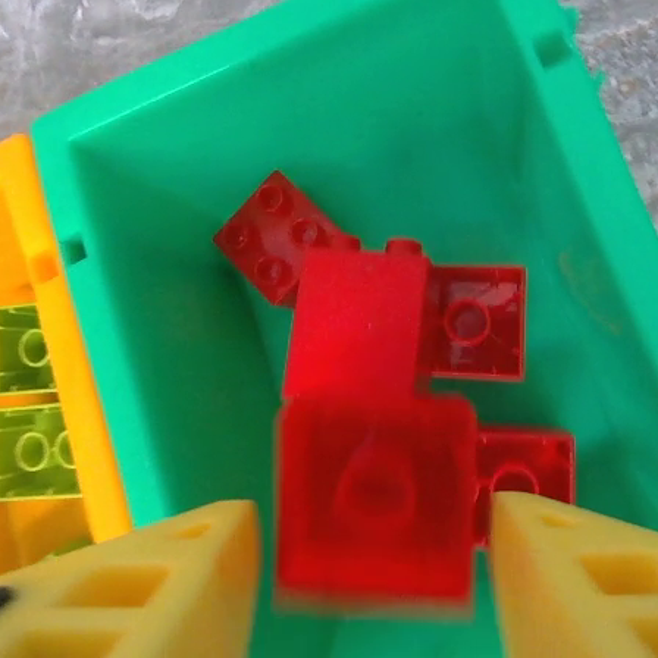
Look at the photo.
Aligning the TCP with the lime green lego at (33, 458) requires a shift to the left.
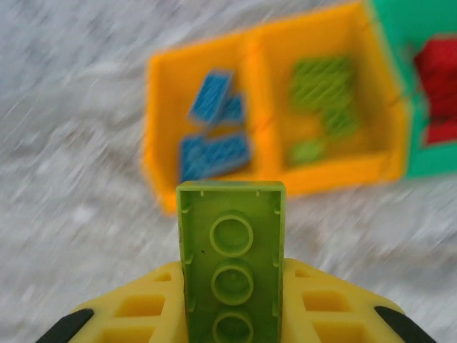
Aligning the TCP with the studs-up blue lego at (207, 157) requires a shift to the left.
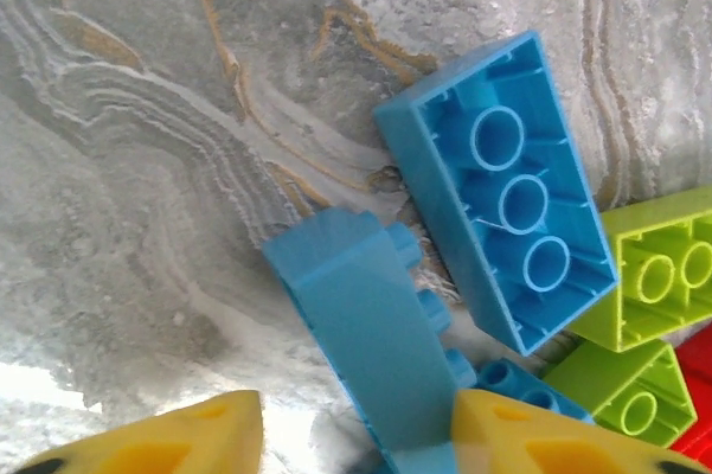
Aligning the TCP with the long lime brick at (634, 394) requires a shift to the right.
